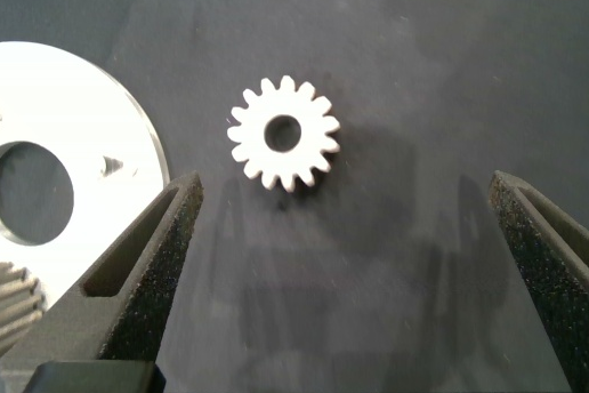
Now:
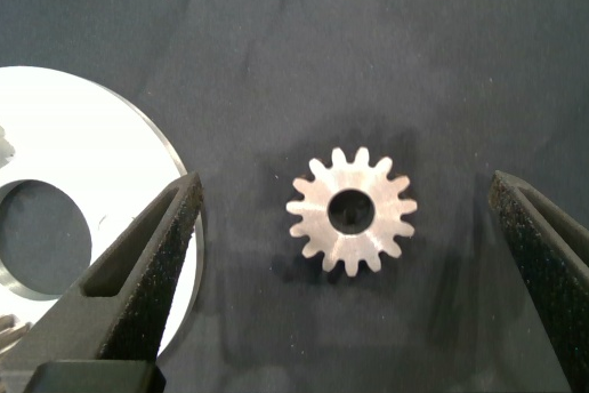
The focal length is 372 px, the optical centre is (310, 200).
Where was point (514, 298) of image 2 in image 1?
[446, 213]
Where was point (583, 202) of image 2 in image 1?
[498, 120]
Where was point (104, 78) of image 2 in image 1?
[76, 48]
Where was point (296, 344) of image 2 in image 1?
[257, 272]
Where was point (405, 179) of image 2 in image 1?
[325, 101]
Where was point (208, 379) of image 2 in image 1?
[183, 311]
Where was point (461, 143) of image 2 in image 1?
[385, 76]
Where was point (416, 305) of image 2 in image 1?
[359, 227]
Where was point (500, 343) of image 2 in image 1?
[438, 255]
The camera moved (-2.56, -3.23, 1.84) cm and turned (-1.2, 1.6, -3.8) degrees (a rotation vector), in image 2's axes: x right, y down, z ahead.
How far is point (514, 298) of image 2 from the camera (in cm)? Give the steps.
Same point in image 1: (446, 213)
Lens distortion: small
With the camera's turn undone = (446, 213) rotated by (1.2, -1.6, 3.8) degrees = (433, 214)
Disparity in y = 214 - 298 = -84 px
Pixels from centre = 214 - 200 = 14 px
Depth = (focal length * move down - pixels from centre * move ahead) / disparity = (372 * (-3.23) - 14 * 1.84) / (-84) = (-1201.56 - 25.76) / (-84) = -1227.32 / (-84) = 14.6 cm
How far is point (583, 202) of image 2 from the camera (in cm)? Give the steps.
Same point in image 1: (498, 120)
Lens distortion: small
With the camera's turn undone = (498, 120) rotated by (1.2, -1.6, 3.8) degrees = (491, 125)
Disparity in x = 491 - 583 = -92 px
Pixels from centre = 491 - 310 = 181 px
Depth = (focal length * move right - pixels from centre * move ahead) / disparity = (372 * (-2.56) - 181 * 1.84) / (-92) = (-952.32 - 333.04) / (-92) = -1285.36 / (-92) = 14.0 cm
